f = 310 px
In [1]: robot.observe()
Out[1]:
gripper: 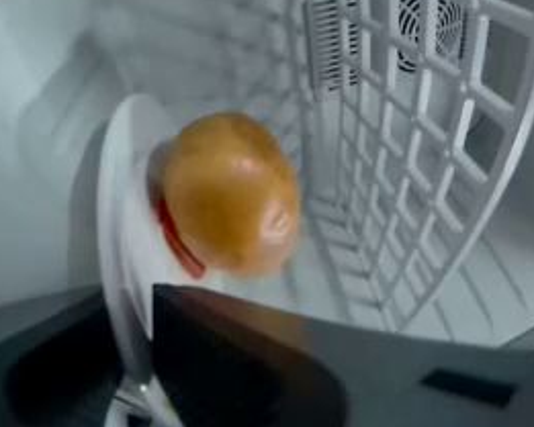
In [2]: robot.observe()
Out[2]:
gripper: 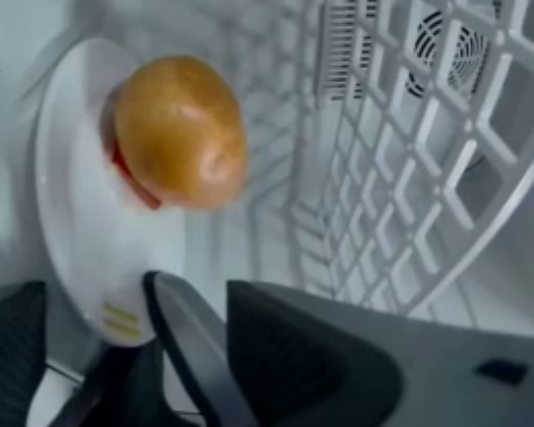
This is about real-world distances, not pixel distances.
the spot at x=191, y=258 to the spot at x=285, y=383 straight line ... 9.6 in
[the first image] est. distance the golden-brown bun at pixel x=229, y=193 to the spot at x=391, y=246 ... 6.5 in
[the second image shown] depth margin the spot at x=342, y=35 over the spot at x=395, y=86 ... 2.2 in
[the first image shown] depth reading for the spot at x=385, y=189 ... 9.1 in
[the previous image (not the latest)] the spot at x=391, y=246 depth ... 9.7 in
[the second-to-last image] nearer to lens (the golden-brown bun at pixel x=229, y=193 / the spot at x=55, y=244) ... the spot at x=55, y=244
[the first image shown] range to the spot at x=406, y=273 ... 9.1 in
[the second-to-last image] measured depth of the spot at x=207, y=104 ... 9.9 in
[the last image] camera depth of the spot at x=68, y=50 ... 3.8 in
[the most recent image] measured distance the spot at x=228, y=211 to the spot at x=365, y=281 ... 6.6 in
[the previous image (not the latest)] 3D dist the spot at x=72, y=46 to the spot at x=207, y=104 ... 6.0 in
